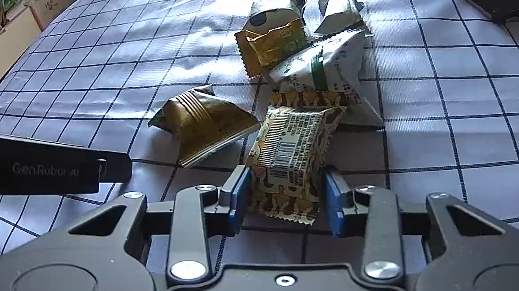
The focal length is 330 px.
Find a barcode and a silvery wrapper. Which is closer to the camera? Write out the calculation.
Barcode: pixel (290, 157), depth ~ 12.7 cm
Silvery wrapper: pixel (338, 16), depth ~ 21.7 cm
Comparison: 12.7 < 21.7
Closer to the camera: barcode
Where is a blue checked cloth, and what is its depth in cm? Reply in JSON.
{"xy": [482, 117], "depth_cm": 17.1}
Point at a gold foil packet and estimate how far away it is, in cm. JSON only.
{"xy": [270, 41], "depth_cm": 20.6}
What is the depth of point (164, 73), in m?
0.251
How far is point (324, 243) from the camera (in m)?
0.139
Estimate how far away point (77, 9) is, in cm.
39.6
